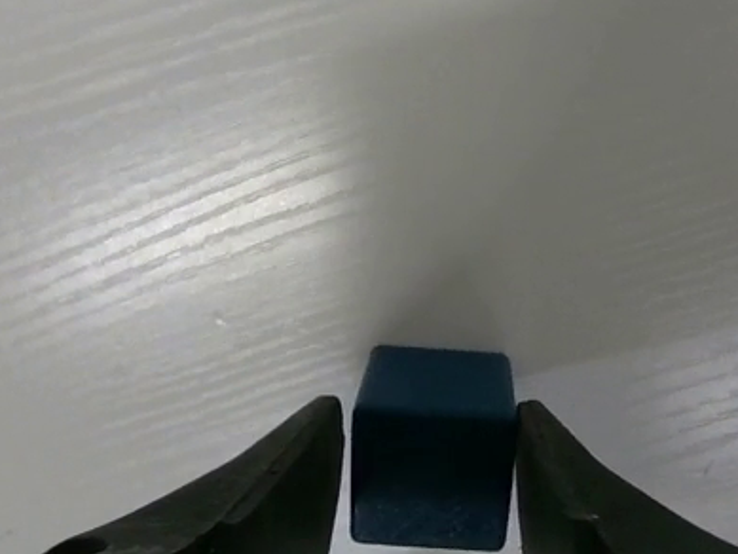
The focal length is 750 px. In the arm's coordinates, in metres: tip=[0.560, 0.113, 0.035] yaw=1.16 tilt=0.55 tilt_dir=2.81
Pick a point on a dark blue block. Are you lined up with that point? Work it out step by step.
Dark blue block: at (431, 448)
Going straight down, the gripper lands at: (426, 416)
Gap right in the image ≈ 0.002 m
Gap up in the image ≈ 0.000 m
Image right, in the arm's axes = (cos(yaw), sin(yaw)) = (cos(1.16), sin(1.16)) = (0.399, 0.917)
Image up, in the arm's axes = (-sin(yaw), cos(yaw)) = (-0.917, 0.399)
Move = gap right × image right + gap up × image up = 0.002 × (0.399, 0.917) + 0.000 × (-0.917, 0.399) = (0.001, 0.002) m
Goal = tip + move = (0.560, 0.113) + (0.001, 0.002) = (0.561, 0.115) m
Length of the move = √(0.001² + 0.002²) = 0.002 m
Lined up (within 0.02 m)? 0.002 < 0.02, so yes
